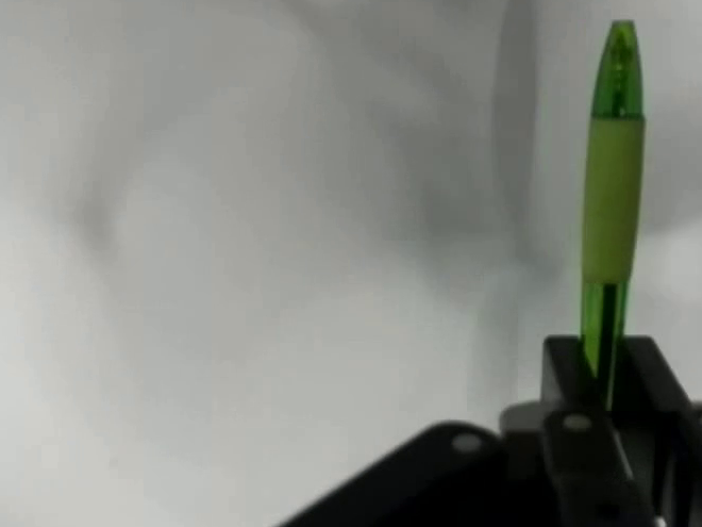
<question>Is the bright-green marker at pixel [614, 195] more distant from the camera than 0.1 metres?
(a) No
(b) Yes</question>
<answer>b</answer>
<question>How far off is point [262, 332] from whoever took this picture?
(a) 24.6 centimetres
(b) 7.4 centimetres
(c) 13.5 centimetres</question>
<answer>a</answer>
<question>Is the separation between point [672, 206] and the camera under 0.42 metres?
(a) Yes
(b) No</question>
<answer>a</answer>
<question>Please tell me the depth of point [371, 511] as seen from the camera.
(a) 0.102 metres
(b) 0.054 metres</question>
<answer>a</answer>
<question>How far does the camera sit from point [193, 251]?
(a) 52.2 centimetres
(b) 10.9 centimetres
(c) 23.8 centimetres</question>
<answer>c</answer>
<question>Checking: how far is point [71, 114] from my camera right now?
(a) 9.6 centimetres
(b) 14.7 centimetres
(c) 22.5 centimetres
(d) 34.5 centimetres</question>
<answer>c</answer>
